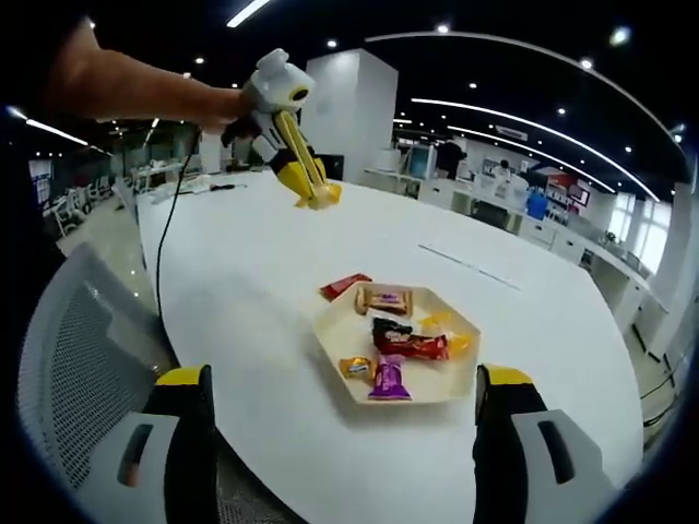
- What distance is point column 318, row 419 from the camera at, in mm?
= 182
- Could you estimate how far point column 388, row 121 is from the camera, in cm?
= 298.3
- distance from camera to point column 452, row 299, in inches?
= 15.0
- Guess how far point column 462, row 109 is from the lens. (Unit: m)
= 4.010
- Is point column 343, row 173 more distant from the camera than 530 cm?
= no
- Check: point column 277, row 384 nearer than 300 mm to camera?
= yes
